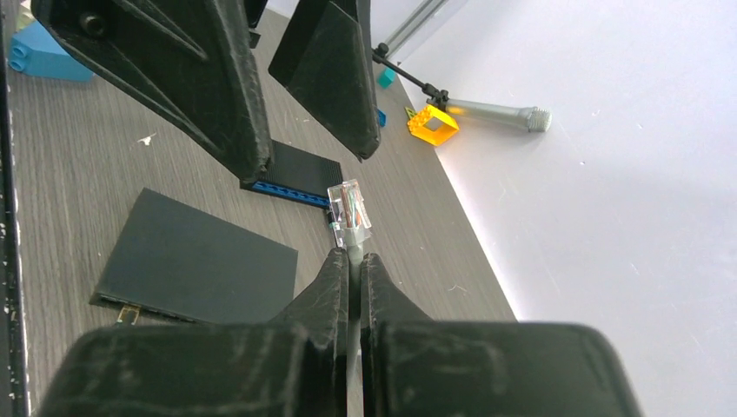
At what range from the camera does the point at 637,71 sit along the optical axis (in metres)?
0.616

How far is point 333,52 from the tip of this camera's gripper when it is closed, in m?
0.098

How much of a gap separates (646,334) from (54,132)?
825 mm

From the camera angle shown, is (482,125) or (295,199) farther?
(482,125)

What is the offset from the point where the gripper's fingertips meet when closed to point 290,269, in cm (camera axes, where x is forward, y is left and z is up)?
(23.2, 7.1, -3.9)

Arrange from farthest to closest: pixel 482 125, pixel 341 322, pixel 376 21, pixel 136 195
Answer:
pixel 376 21 → pixel 482 125 → pixel 136 195 → pixel 341 322

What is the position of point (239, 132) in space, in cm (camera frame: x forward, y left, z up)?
(11.1, 3.7, 2.4)

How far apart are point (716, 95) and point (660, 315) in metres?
0.345

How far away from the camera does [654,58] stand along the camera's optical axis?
23.68 inches

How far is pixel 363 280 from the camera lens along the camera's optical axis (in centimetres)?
11.0

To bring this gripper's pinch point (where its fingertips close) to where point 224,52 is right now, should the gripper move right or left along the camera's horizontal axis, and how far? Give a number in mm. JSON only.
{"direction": "left", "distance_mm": 36}

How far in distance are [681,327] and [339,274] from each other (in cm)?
70.4

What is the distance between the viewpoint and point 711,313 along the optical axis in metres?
0.557

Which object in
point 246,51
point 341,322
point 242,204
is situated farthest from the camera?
point 242,204

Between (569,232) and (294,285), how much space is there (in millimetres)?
542

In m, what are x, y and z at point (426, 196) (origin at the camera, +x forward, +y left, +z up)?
(0.709, -0.118, 0.031)

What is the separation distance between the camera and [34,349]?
0.794 feet

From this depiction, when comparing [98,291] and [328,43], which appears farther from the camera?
[98,291]

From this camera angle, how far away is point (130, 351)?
33 millimetres

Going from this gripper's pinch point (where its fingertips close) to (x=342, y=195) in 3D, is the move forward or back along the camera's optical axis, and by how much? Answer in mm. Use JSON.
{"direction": "back", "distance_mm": 18}

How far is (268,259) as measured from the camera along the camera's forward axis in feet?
1.211

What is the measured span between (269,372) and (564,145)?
770 mm

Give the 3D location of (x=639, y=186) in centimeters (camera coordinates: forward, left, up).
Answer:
(61.5, -45.5, 4.5)

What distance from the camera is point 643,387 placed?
610 millimetres

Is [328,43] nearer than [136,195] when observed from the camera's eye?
Yes

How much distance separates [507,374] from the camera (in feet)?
0.105

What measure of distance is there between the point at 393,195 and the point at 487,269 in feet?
0.842
